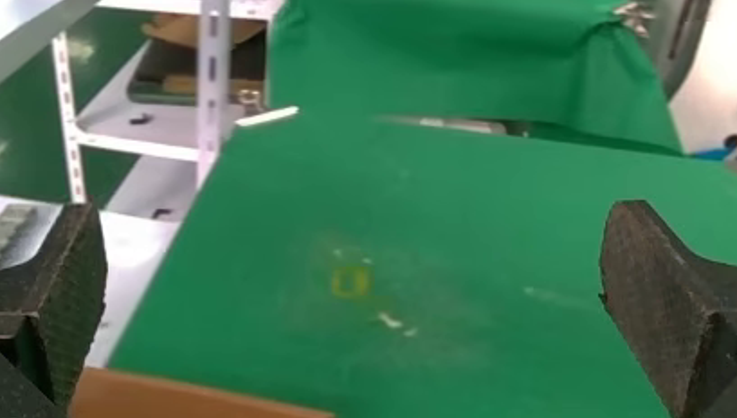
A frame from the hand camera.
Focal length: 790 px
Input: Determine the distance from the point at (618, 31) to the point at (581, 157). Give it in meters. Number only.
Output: 0.52
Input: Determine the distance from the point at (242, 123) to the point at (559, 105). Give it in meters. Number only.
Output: 0.71
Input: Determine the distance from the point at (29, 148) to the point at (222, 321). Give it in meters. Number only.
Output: 1.77
